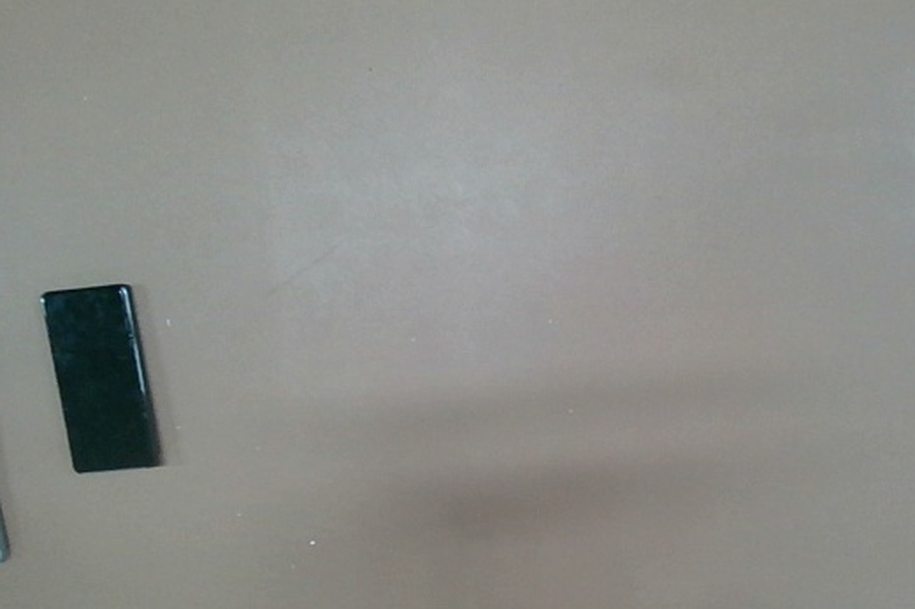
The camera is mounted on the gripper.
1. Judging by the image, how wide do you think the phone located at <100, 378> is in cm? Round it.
8
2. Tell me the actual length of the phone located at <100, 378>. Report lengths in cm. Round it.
16
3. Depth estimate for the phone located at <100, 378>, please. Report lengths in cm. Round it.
57
